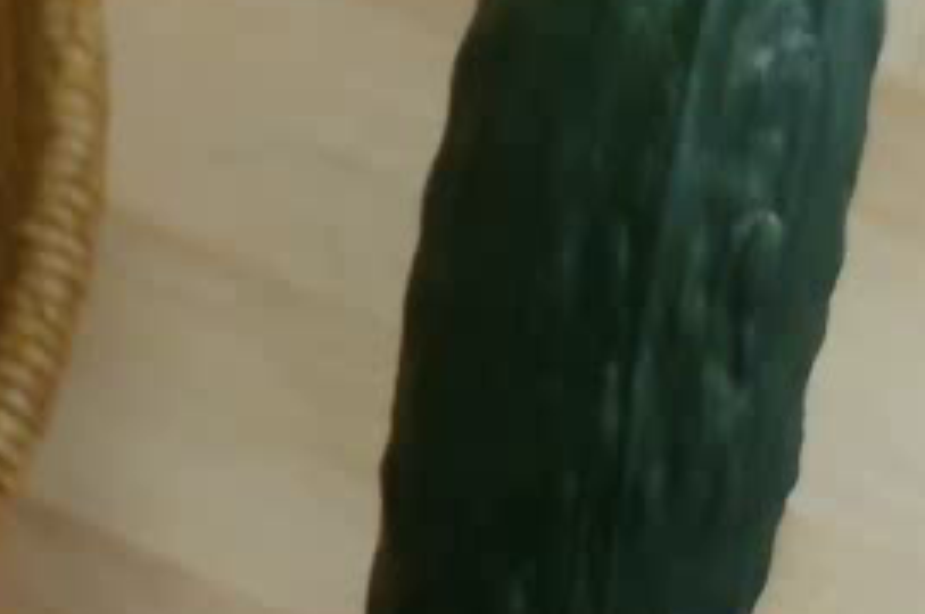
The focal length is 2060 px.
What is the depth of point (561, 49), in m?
0.153
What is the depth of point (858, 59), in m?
0.156
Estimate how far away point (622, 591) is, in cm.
15.9
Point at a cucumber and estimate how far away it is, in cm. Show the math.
Position in the image: (639, 182)
Endpoints: (409, 299), (809, 370)
Size in pixels = sqrt((809 - 409)^2 + (370 - 299)^2) = 406 px
Actual size ≈ 3.2 cm
Distance from the camera = focal length * actual size / size in pixels = 2060 * 3.2 / 406 = 16.2 cm
